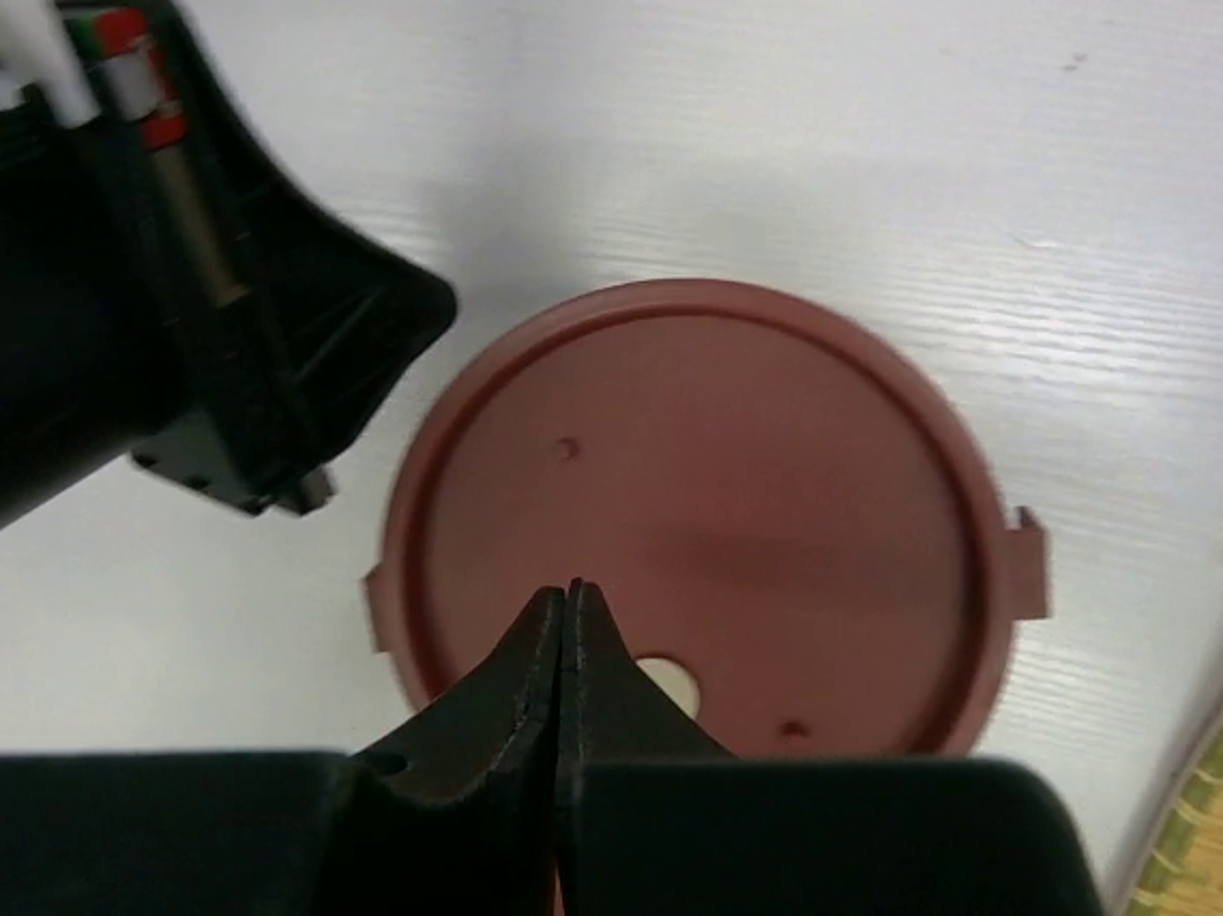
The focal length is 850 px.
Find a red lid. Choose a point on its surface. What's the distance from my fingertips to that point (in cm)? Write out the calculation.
Where the fingertips would meet: pixel (569, 603), depth: about 14.9 cm
Red lid: pixel (711, 449), depth: about 19.5 cm
Ahead = object depth - fingertip depth = 19.5 - 14.9 = 4.6 cm
Right of the fingertips: about 3.1 cm
Down from the fingertips: about -2.9 cm
Straight-line distance = sqrt(ahead^2 + right^2 + down^2) = sqrt(4.6^2 + 3.1^2 + (-2.9)^2) = 6.3 cm
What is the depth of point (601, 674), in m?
0.10
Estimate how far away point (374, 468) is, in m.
0.31
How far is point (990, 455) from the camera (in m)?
0.27
